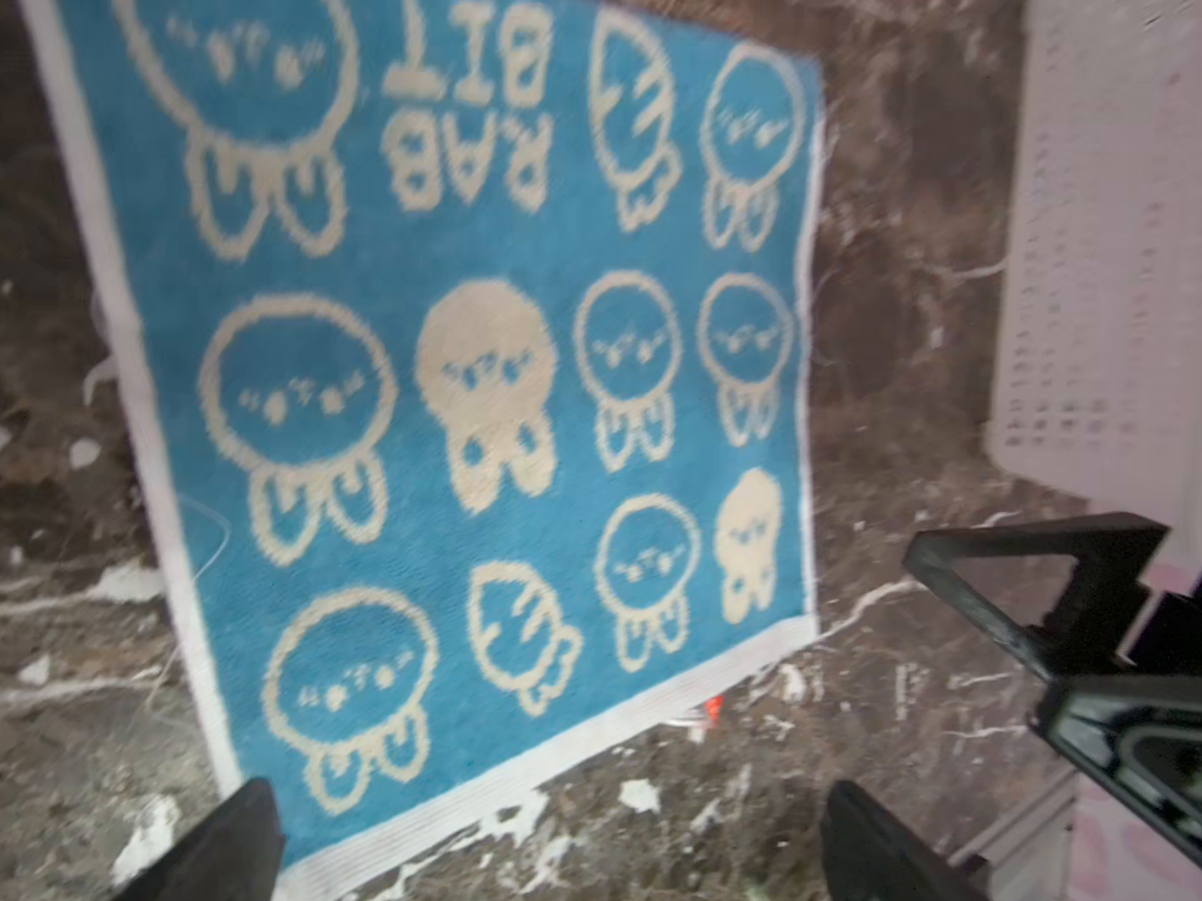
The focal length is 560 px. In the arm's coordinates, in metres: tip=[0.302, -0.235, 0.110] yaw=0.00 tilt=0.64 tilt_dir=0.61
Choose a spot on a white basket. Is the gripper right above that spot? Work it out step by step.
White basket: at (1192, 129)
Where the gripper would land: (374, 631)
Offset right in the image ~ 0.374 m
Offset up in the image ~ 0.192 m
Image right, in the arm's axes = (cos(yaw), sin(yaw)) = (cos(0.00), sin(0.00)) = (1.000, 0.000)
Image up, in the arm's axes = (-sin(yaw), cos(yaw)) = (0.000, 1.000)
Move = offset right * image right + offset up * image up = 0.374 * (1.000, 0.000) + 0.192 * (0.000, 1.000) = (0.374, 0.192) m
Goal = tip + move = (0.302, -0.235) + (0.374, 0.192) = (0.676, -0.043) m
Distance to move = sqrt(0.374**2 + 0.192**2) = 0.420 m
Lined up (within 0.02 m)? 0.420 >= 0.02, so no
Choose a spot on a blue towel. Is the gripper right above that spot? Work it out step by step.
Blue towel: at (451, 223)
Where the gripper would land: (374, 631)
Offset right in the image ~ 0.028 m
Offset up in the image ~ 0.119 m
Image right, in the arm's axes = (cos(yaw), sin(yaw)) = (cos(0.00), sin(0.00)) = (1.000, 0.000)
Image up, in the arm's axes = (-sin(yaw), cos(yaw)) = (0.000, 1.000)
Move = offset right * image right + offset up * image up = 0.028 * (1.000, 0.000) + 0.119 * (0.000, 1.000) = (0.028, 0.119) m
Goal = tip + move = (0.302, -0.235) + (0.028, 0.119) = (0.330, -0.116) m
Distance to move = sqrt(0.028**2 + 0.119**2) = 0.122 m
Lined up (within 0.02 m)? 0.122 >= 0.02, so no
